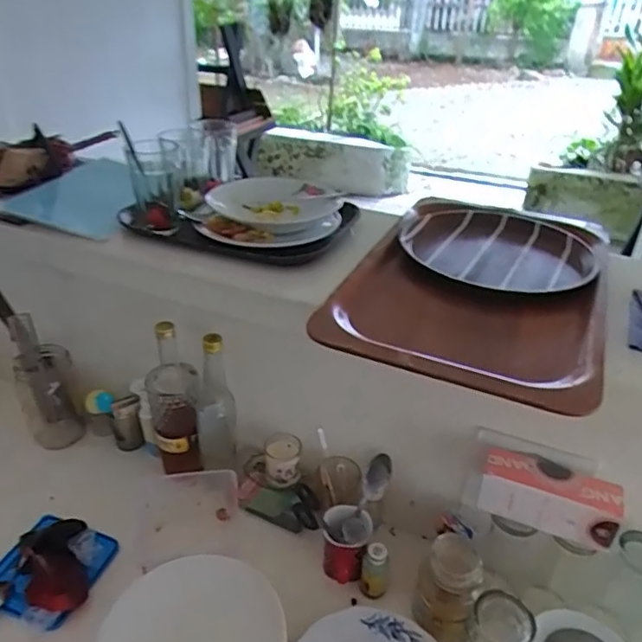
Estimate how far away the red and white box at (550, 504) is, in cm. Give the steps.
Edge pixels: (482, 472), (622, 523)
Physical size ≈ 17.8 cm
Apparent size = √((622 − 482)² + (523 − 472)²) = 149 px
Focal length ≈ 550 px
Depth = focal length × physical size / apparent size = 550 × 17.8 / 149 = 65.7 cm
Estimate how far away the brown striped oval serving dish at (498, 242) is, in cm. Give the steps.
Edge pixels: (397, 236), (598, 263)
Physical size ≈ 31.1 cm
Apparent size = √((598 − 397)² + (263 − 236)²) = 203 px
Depth = focal length × physical size / apparent size = 550 × 31.1 / 203 = 84.3 cm
